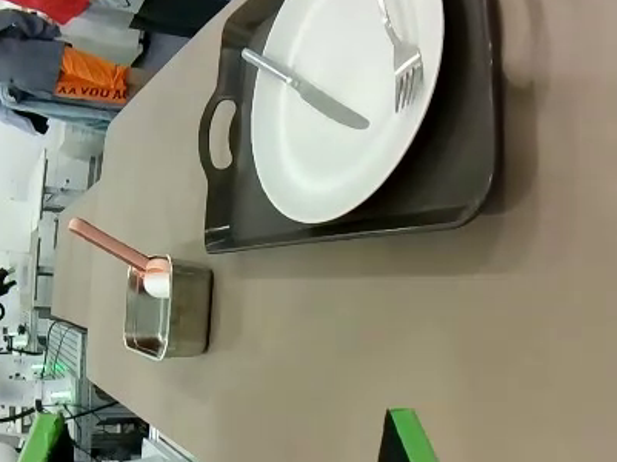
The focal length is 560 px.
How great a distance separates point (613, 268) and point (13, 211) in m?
5.087

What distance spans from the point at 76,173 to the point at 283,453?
210.32 inches

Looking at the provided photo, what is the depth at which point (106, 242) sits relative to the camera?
25.73 inches

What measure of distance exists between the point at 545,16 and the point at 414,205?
6.27 inches

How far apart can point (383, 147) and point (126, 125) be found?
2.710ft

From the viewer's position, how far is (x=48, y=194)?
175.53 inches

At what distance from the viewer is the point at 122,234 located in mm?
1014

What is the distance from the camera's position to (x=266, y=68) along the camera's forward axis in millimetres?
534

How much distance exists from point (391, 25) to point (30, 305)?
454.0cm

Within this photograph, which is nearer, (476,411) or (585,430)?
(585,430)

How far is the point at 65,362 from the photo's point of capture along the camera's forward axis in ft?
7.440

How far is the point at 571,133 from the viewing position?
0.962 feet

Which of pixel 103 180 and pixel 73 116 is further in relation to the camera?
pixel 73 116

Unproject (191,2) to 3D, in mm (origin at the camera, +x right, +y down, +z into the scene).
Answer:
(-507, -1055, 2369)

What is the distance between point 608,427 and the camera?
9.76 inches

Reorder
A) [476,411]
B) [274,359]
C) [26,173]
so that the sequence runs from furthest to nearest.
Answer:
[26,173]
[274,359]
[476,411]

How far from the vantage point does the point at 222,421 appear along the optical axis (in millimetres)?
587

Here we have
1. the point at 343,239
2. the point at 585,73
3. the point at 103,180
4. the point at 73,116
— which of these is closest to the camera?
the point at 585,73

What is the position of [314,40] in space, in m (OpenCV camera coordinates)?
(0.009, -0.179, 0.505)

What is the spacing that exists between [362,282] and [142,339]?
1.411 feet

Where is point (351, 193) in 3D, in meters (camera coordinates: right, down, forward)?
(0.033, -0.028, 0.417)

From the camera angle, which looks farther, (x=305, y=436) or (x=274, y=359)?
(x=274, y=359)

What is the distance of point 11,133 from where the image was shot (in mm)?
4554
